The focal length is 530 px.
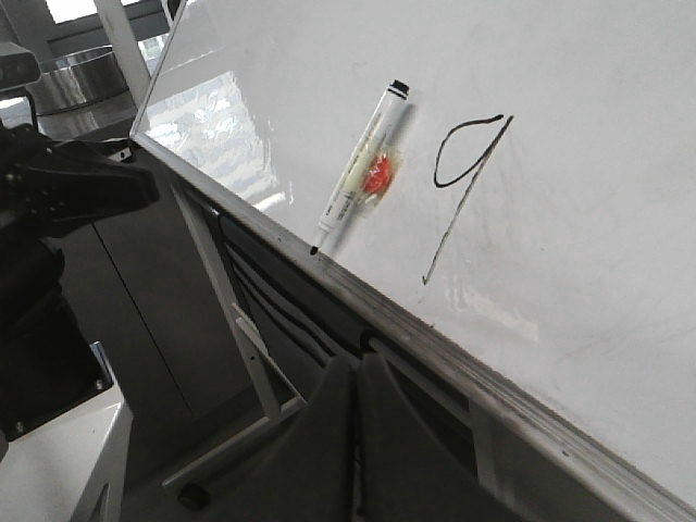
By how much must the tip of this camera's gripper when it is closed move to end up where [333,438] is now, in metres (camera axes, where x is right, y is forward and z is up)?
(-0.004, -0.038, 0.004)

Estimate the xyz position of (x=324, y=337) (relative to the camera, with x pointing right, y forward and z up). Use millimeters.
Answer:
(-28, 542, -90)

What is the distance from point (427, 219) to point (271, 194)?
0.20 metres

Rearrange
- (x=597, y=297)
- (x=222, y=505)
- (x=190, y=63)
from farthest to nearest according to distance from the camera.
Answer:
1. (x=190, y=63)
2. (x=597, y=297)
3. (x=222, y=505)

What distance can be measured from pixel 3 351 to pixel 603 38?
1.579ft

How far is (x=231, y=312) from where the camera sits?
113.1 centimetres

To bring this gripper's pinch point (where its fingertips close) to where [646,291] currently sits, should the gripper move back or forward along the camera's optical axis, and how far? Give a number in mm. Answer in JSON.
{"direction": "forward", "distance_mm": 120}

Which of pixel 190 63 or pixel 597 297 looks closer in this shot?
pixel 597 297

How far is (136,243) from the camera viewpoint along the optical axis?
109.3cm

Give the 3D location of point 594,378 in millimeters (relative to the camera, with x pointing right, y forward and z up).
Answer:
(110, 244, -59)

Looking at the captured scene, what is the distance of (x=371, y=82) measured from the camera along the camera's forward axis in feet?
1.39

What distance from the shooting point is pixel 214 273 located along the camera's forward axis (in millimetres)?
1071

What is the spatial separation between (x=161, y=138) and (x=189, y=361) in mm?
673

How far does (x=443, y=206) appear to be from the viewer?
337 millimetres

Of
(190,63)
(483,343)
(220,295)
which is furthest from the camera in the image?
(220,295)

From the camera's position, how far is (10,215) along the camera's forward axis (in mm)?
334

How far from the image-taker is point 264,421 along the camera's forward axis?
1380 mm

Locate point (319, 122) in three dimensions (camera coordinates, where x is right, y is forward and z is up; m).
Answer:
(-0.029, 0.467, 0.112)

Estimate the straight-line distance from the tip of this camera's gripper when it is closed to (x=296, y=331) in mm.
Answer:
525

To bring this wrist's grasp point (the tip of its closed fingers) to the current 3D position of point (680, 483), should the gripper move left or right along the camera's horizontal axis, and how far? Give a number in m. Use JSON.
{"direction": "right", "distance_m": 0.128}

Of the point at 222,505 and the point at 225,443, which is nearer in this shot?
the point at 222,505

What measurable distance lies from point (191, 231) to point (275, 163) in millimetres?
559

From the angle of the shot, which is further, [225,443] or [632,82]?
[225,443]

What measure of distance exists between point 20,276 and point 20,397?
0.374 ft

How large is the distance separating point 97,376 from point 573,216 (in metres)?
0.44

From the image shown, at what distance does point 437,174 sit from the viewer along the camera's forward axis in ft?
1.14

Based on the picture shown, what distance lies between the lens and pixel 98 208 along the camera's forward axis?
1.098 ft
